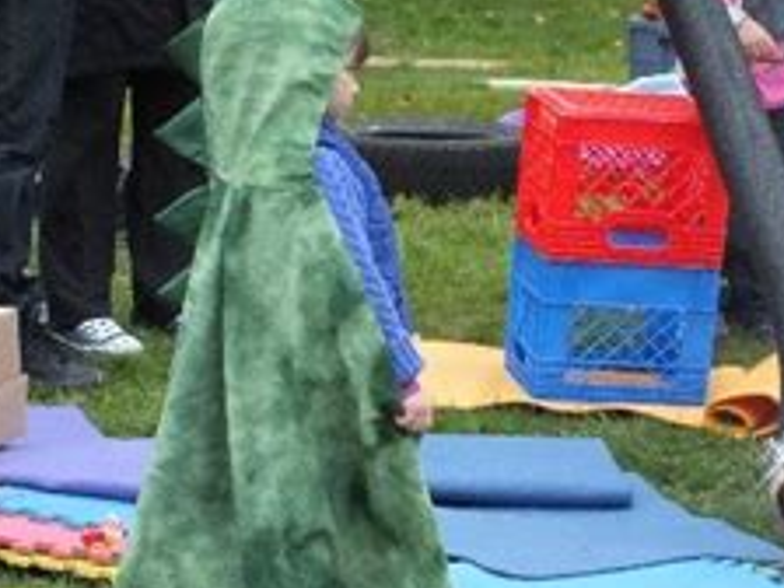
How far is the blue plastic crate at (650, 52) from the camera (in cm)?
1197.7
